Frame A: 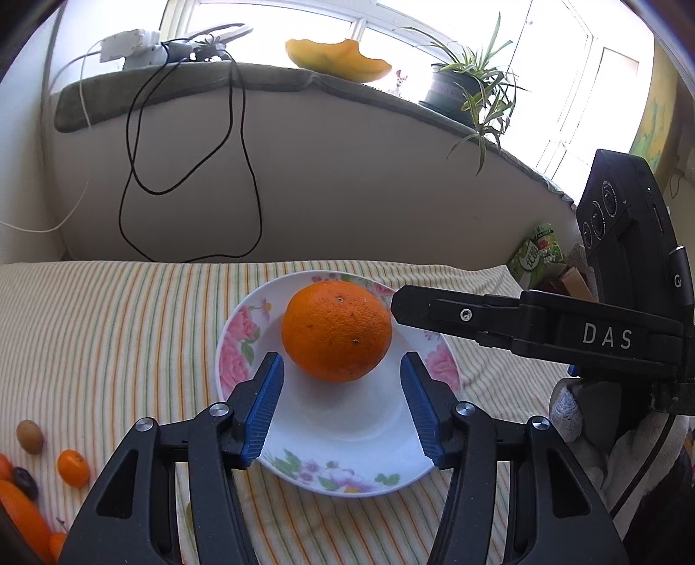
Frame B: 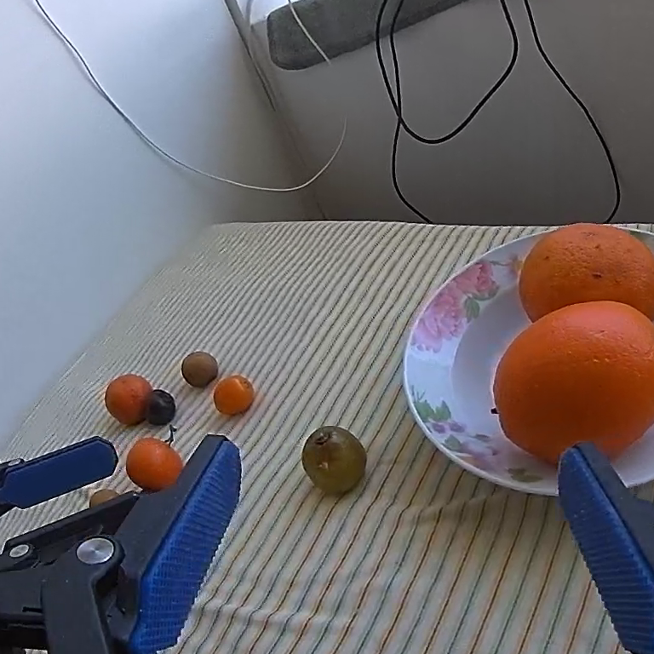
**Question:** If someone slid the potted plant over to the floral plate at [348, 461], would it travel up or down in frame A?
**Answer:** down

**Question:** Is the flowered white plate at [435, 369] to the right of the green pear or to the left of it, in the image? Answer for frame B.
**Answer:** right

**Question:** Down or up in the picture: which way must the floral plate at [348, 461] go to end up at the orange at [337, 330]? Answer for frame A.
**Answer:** up

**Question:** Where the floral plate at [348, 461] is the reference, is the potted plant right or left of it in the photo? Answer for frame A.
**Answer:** right

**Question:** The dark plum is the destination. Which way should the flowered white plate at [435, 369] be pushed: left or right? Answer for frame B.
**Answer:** left

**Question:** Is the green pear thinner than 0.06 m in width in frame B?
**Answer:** yep

